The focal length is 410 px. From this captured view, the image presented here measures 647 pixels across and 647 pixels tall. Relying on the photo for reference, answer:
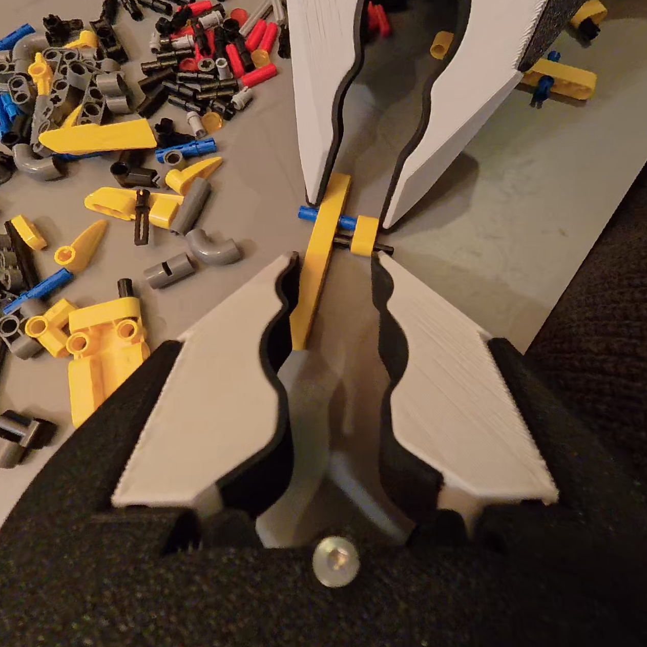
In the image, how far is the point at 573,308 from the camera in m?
0.140

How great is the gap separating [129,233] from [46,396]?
0.064 meters

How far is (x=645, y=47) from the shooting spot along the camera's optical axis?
6.89 inches

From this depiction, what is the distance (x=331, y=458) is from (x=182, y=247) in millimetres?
95

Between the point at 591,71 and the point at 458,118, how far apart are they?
4.15 inches

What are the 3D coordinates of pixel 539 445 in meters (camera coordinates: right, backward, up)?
(0.037, -0.071, -0.021)

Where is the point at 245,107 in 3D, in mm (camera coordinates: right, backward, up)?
(-34, -174, 94)

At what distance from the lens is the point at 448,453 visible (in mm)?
70

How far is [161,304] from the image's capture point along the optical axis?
0.503ft

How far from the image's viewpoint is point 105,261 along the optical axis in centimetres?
15.8

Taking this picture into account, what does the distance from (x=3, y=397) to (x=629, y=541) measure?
0.175 meters

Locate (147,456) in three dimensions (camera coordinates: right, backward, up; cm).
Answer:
(-2.9, -7.2, -2.2)

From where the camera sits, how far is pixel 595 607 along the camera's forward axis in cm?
4.9

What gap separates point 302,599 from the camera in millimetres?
51

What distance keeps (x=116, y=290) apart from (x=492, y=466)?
0.140 meters

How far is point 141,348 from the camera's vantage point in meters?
0.142

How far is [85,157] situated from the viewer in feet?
0.553
